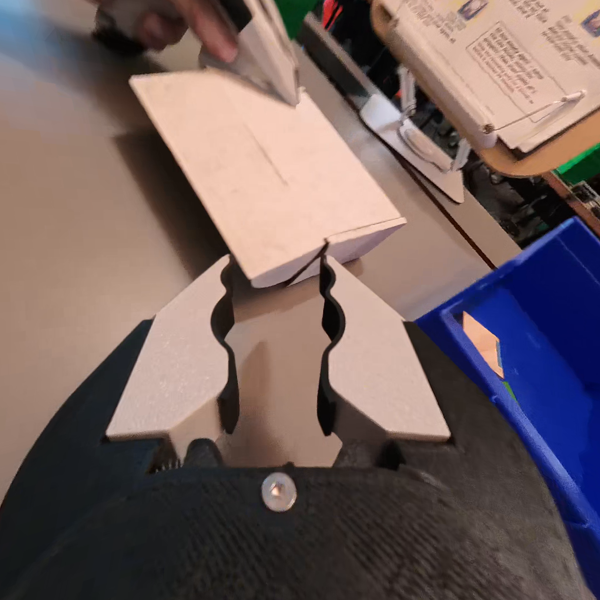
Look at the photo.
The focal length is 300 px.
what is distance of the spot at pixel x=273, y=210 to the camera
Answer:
Somewhere near 173 millimetres.
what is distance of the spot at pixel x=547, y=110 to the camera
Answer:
Somewhere near 343 millimetres.
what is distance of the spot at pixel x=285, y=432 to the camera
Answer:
Somewhere near 167 millimetres.
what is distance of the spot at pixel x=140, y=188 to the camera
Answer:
Somewhere near 185 millimetres.
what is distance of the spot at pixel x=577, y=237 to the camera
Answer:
Somewhere near 365 millimetres.
